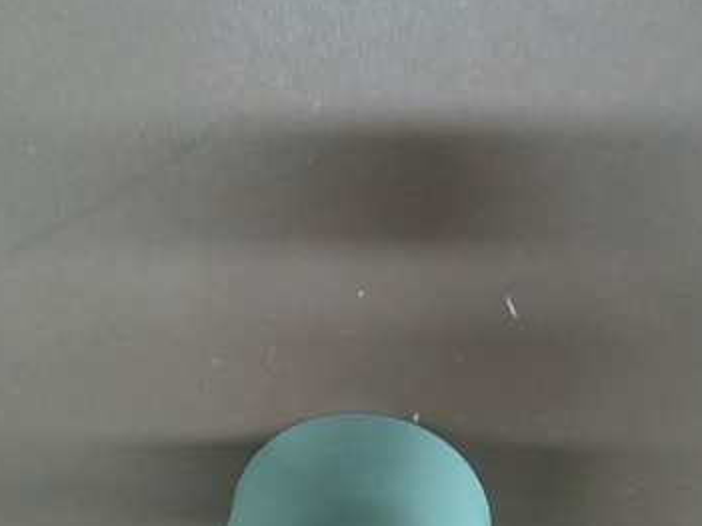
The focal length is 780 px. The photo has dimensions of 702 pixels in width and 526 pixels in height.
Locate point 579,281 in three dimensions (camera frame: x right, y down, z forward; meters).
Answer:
(0.060, 0.005, 0.201)

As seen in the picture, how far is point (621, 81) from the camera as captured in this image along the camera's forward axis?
189 millimetres

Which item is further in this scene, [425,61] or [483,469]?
[483,469]

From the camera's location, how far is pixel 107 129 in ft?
0.666

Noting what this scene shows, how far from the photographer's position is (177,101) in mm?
200

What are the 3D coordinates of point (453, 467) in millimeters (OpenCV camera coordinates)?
(28, 56, 209)

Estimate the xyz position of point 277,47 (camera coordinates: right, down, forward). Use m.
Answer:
(-0.018, -0.052, 0.195)

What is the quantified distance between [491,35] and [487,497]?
0.415ft

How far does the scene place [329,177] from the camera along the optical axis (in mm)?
201

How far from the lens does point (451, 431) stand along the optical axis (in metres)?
0.215

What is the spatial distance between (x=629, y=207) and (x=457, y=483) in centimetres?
8.6

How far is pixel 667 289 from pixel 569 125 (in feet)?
0.167

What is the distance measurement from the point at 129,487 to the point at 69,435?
0.074 feet

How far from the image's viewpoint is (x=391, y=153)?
0.650ft

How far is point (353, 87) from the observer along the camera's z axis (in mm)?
195

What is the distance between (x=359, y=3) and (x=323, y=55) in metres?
0.015

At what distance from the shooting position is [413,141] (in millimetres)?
197

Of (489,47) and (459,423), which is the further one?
(459,423)

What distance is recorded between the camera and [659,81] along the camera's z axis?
0.617ft

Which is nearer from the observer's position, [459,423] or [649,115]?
[649,115]
